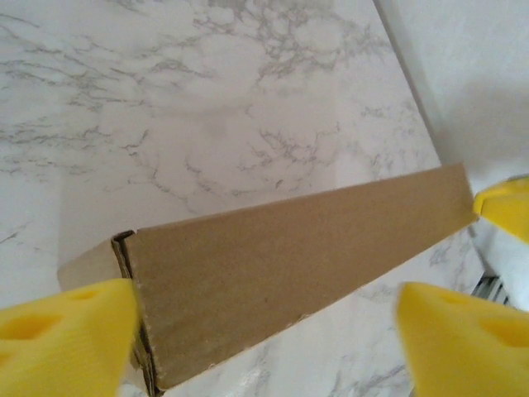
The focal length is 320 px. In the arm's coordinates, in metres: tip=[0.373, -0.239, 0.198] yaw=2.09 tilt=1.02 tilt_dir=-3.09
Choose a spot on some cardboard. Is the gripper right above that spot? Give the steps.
Cardboard: pixel (216, 277)
Spot straight below the gripper: (225, 300)
Error right in the picture ≈ -0.004 m
Error up in the picture ≈ 0.007 m
Picture right, in the arm's axes = (cos(yaw), sin(yaw)) = (cos(2.09), sin(2.09)) = (-0.496, 0.868)
Picture up, in the arm's axes = (-sin(yaw), cos(yaw)) = (-0.868, -0.496)
Move = error right · picture right + error up · picture up = -0.004 · (-0.496, 0.868) + 0.007 · (-0.868, -0.496) = (-0.004, -0.007) m
Goal = tip + move = (0.373, -0.239) + (-0.004, -0.007) = (0.369, -0.246) m
Length of the move = √((-0.004)² + (-0.007)²) = 0.008 m
Lined up (within 0.02 m)? 0.008 < 0.02, so yes
